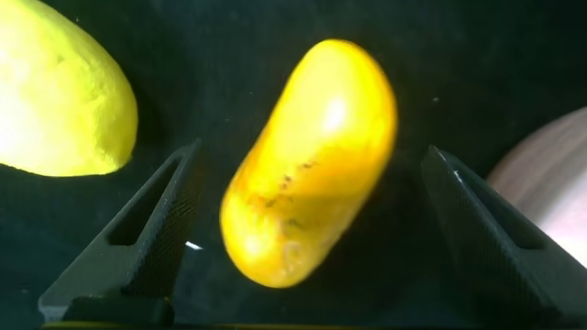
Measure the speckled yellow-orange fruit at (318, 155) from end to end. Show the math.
Real size ≈ 11.0 cm
Endpoints: (249, 277), (373, 59)
Apparent size = √((373 - 249)² + (277 - 59)²) = 251 px
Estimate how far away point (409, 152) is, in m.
0.16
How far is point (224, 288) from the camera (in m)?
0.20
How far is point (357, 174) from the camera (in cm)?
11.7
